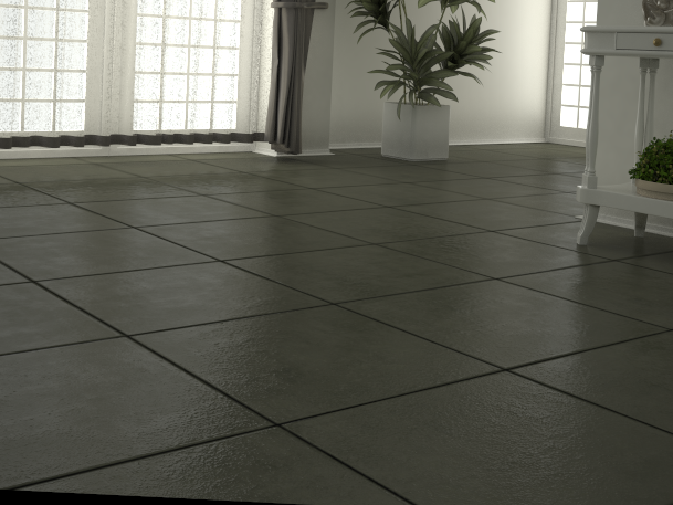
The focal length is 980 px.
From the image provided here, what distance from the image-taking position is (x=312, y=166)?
222 inches

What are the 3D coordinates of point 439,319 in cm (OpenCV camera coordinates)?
(26, 17, 252)

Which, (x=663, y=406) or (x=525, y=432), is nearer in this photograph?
(x=525, y=432)

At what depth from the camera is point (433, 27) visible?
18.9 ft

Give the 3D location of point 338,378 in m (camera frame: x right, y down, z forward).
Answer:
(0.01, 0.25, 2.05)

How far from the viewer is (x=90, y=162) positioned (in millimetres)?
5325

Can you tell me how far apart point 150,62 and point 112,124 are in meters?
0.40

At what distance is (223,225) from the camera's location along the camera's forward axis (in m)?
3.66

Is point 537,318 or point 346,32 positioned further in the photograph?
point 346,32

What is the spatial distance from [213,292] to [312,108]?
142 inches

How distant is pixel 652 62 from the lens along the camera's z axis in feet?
12.0

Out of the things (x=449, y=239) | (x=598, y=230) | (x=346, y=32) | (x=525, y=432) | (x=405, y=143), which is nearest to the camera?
(x=525, y=432)

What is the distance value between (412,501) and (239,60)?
4537 millimetres

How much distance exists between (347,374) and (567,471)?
22.3 inches

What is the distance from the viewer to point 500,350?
2.28 meters

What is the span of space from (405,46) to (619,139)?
224 cm

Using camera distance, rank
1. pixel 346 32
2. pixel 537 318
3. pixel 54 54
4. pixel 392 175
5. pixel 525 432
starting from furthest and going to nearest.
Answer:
1. pixel 346 32
2. pixel 392 175
3. pixel 54 54
4. pixel 537 318
5. pixel 525 432

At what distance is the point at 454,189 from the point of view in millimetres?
4923

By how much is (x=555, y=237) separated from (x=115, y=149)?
115 inches

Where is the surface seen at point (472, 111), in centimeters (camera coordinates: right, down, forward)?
(105, -108, 745)

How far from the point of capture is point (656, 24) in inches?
147

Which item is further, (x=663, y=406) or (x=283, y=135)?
(x=283, y=135)

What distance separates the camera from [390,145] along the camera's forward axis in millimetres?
6269
